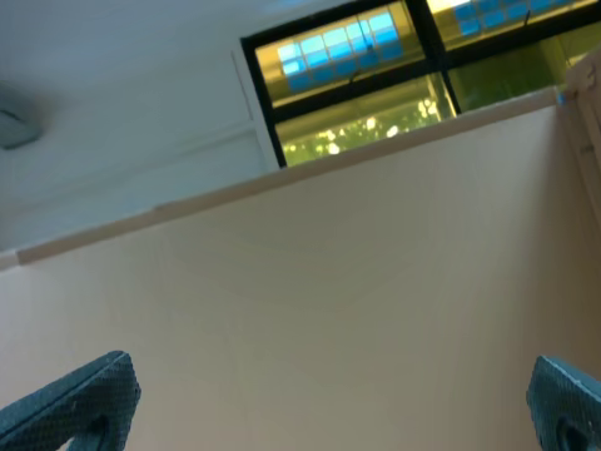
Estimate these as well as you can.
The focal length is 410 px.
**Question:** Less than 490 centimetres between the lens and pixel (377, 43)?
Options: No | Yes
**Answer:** Yes

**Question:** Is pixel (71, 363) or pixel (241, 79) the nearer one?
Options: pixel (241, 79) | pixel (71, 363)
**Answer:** pixel (71, 363)

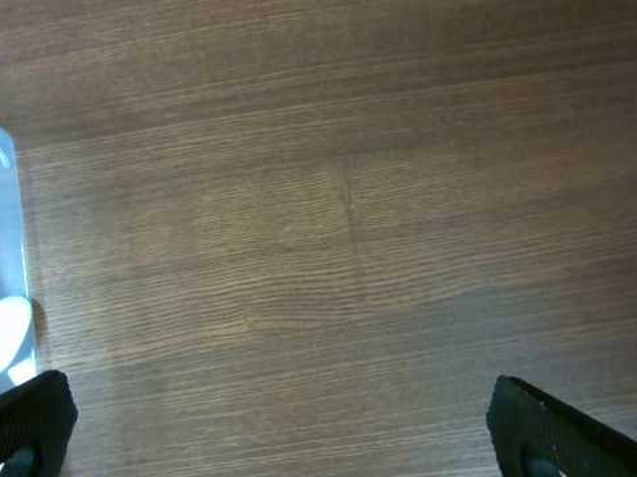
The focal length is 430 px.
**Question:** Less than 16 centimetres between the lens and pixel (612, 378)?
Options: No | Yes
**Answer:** No

